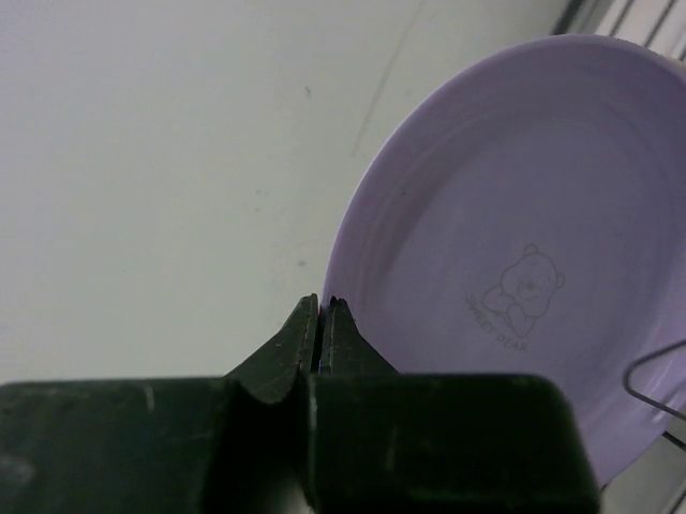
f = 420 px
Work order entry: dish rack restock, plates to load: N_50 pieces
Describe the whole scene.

Two dark gripper fingers close on the rim of a round lavender plate, which is tilted up on the right side of the view. The plate has a small bear drawing on its face, and a wire rack is partly visible around it. A plain pale surface with a few small marks fills the left side.

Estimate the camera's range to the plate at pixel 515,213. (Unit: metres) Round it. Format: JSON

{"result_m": 0.17}

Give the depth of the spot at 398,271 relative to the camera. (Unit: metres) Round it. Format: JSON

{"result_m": 0.16}

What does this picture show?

A close-up of a dark two-fingered gripper at the edge of a light purple plate, next to a wire rack and a pale surface.

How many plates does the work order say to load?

The work order says to load N_50 pieces.

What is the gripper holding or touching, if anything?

The rim of a lavender plate

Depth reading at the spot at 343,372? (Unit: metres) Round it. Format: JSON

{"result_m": 0.08}

